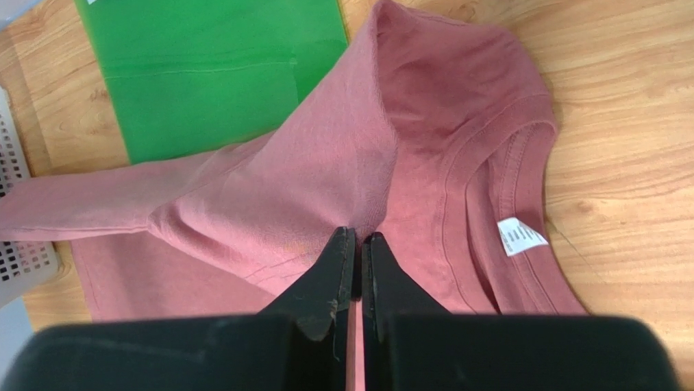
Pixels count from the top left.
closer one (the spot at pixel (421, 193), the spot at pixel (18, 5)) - the spot at pixel (421, 193)
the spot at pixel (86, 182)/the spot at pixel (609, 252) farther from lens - the spot at pixel (86, 182)
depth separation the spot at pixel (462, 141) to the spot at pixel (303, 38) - 6 centimetres
